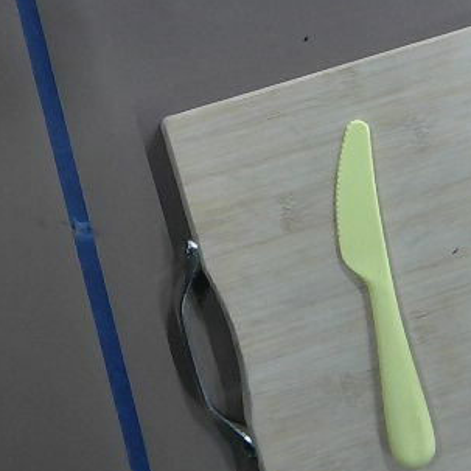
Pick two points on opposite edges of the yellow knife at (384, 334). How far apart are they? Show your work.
True size ≈ 17.0 cm
Edge pixels: (343, 138), (413, 467)
Size in the image = √((413 − 343)² + (467 − 138)²) = 336 px
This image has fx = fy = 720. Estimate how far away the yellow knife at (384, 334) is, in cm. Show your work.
Depth = focal length × true size / size in the image = 720 × 17.0 / 336 = 36.4 cm
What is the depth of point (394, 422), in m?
0.365
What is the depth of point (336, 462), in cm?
36.6
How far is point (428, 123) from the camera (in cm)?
36.7
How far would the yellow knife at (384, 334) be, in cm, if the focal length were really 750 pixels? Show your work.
Depth = focal length × true size / size in the image = 750 × 17.0 / 336 = 37.9 cm
